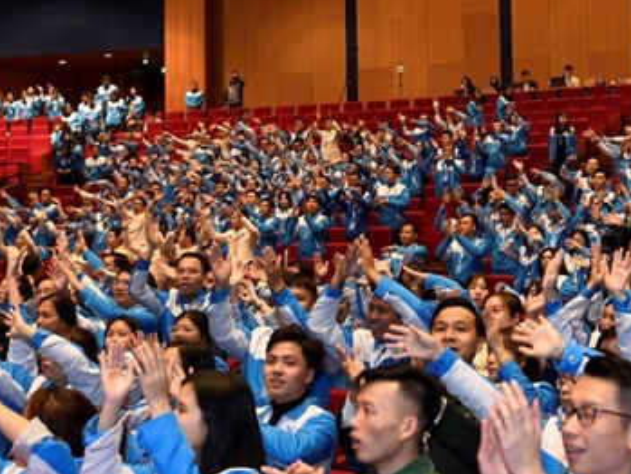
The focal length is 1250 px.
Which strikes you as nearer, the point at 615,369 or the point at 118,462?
the point at 615,369

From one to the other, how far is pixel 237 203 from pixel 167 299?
16.6 ft

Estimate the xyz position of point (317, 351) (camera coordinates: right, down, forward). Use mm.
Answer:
(7, 331, 3642)

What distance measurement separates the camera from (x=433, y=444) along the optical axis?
2891 millimetres

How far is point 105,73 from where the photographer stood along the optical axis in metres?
20.5

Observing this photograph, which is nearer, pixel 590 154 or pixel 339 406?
pixel 339 406

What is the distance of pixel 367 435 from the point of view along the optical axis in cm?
236

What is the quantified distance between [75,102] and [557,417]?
17.8m

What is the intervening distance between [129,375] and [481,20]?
15.0 m

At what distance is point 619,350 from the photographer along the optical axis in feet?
12.4

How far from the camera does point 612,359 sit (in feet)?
7.30

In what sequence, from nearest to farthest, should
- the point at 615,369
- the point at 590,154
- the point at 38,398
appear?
the point at 615,369
the point at 38,398
the point at 590,154

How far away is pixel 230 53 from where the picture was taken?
61.0 feet

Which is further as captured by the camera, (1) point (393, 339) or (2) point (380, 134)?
(2) point (380, 134)

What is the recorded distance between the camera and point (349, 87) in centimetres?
1772

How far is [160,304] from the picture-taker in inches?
246

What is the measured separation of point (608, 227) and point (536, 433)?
6761mm

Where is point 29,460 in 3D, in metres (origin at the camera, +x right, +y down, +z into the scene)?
(-0.64, 0.50, 2.91)

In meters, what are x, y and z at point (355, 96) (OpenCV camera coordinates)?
(0.57, -1.99, 17.66)

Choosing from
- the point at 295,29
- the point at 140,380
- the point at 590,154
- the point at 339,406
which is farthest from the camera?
the point at 295,29

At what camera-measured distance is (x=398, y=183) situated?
11.5m

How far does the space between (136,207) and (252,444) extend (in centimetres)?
861

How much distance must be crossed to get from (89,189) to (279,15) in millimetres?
5098
